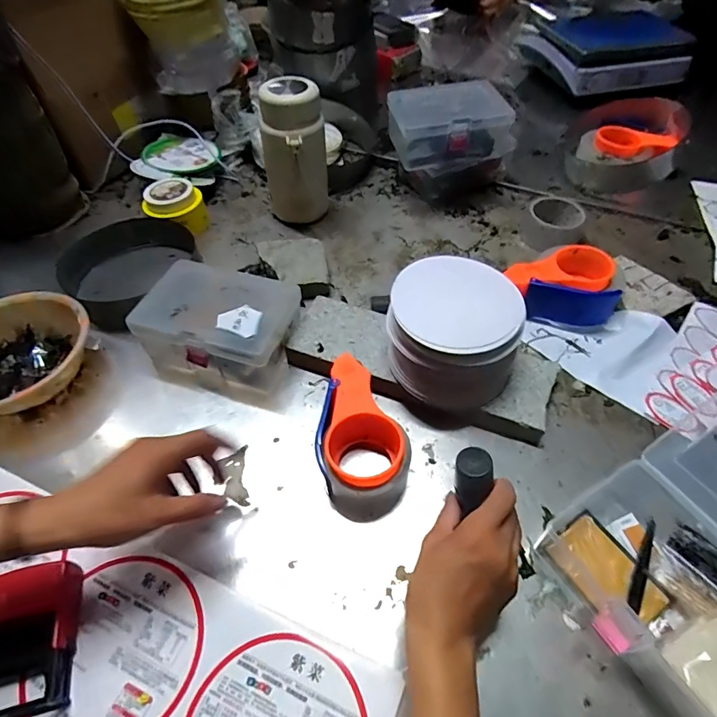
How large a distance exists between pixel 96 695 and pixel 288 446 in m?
0.27

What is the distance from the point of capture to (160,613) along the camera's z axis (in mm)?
410

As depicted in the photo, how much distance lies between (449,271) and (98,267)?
0.55 metres

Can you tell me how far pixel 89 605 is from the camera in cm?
41.3

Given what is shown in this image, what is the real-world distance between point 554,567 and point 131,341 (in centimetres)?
58.9

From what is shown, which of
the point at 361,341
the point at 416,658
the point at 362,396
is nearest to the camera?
the point at 416,658

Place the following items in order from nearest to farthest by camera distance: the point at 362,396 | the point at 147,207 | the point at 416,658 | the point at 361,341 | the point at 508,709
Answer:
the point at 416,658 < the point at 508,709 < the point at 362,396 < the point at 361,341 < the point at 147,207

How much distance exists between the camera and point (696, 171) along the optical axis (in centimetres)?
86.5

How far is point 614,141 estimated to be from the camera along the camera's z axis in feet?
2.73

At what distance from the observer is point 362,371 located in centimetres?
51.0

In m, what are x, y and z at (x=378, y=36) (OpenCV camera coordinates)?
(0.046, -0.738, 1.039)

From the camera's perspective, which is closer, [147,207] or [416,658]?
[416,658]

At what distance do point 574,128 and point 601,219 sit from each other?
210 mm

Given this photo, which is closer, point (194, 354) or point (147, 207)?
point (194, 354)

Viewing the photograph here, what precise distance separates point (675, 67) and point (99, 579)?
1.41m

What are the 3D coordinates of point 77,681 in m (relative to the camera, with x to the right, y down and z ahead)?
(-0.234, 0.268, 0.377)

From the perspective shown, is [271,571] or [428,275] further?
[428,275]

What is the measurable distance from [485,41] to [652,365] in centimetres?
111.9

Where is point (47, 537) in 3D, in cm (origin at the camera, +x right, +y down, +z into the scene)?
(-22.2, 12.8, 32.4)

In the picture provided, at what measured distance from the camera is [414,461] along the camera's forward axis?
50.7 centimetres

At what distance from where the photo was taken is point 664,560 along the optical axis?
0.43 meters

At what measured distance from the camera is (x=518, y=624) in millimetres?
408

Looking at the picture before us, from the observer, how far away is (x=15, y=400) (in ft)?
1.66
